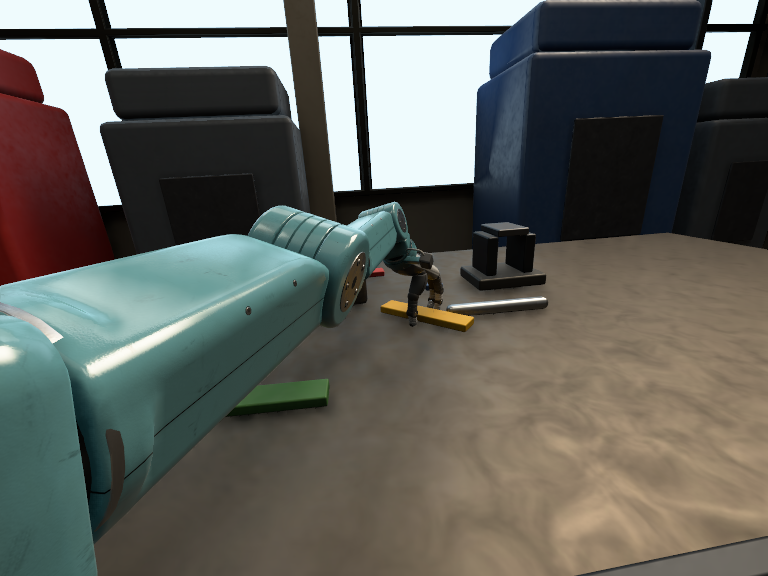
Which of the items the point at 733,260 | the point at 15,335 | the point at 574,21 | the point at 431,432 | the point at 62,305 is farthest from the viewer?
the point at 574,21

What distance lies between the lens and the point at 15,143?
1.513 m

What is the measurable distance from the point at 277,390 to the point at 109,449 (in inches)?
15.09

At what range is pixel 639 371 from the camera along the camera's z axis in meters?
0.483

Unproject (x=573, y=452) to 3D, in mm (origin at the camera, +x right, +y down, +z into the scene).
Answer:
(202, 175, 354)

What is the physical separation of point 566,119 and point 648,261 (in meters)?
0.954

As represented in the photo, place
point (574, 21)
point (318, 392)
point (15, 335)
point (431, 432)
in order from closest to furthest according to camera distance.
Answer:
point (15, 335) → point (431, 432) → point (318, 392) → point (574, 21)

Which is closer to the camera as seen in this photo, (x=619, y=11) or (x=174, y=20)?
(x=619, y=11)

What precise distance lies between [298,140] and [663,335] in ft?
5.725

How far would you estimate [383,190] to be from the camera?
2.210 meters

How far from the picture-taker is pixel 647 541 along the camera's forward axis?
0.268 meters

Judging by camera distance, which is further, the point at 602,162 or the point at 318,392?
the point at 602,162

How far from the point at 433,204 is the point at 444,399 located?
2064mm

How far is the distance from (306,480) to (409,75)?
89.99 inches

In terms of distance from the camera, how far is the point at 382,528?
0.289m

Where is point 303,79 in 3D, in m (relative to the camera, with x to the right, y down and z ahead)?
(-0.444, -1.151, 1.834)

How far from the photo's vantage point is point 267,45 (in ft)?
6.229

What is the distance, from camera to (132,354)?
0.103m

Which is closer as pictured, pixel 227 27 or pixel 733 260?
pixel 733 260

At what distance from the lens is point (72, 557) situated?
85mm

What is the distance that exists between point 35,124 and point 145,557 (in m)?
2.264

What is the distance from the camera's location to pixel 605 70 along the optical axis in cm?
155.6

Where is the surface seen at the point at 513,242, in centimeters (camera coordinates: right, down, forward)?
(34.6, -12.1, 88.7)
